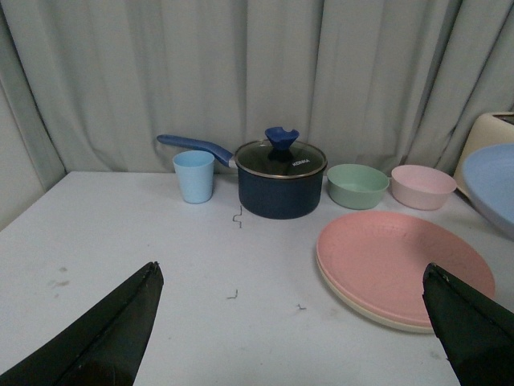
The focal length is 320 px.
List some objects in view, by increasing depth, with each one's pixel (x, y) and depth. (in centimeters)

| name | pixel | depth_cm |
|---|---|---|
| pink plate | [376, 262] | 46.9 |
| dark blue saucepan | [280, 177] | 52.3 |
| light blue cup | [194, 170] | 57.0 |
| cream toaster | [488, 129] | 58.5 |
| green bowl | [350, 186] | 67.6 |
| pink bowl | [421, 187] | 67.6 |

